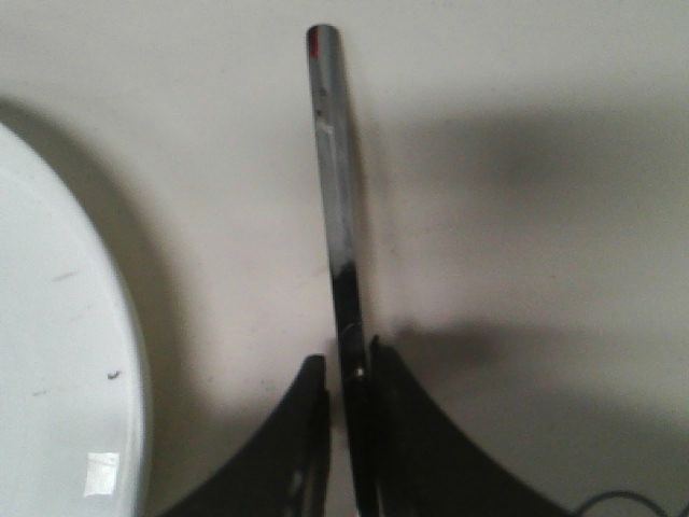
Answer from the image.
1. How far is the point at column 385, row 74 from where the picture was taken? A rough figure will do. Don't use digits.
Six inches
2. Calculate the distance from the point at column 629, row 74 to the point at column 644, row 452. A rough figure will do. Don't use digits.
Four inches
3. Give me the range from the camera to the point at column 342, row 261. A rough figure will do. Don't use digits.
Five inches
